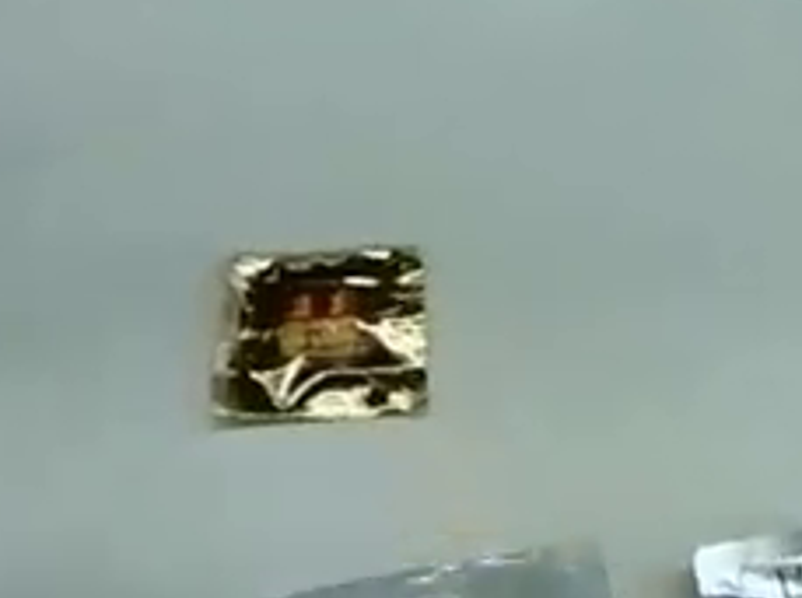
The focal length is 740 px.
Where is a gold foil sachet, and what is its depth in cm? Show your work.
Location: (320, 323)
Edge pixels: (225, 335), (425, 335)
Size in pixels = 425 - 225 = 200 px
Physical size ≈ 6.2 cm
Distance from the camera = focal length * physical size / size in pixels = 740 * 6.2 / 200 = 22.9 cm
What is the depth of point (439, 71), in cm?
29.0
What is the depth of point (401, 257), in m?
0.238
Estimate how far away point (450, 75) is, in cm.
28.8
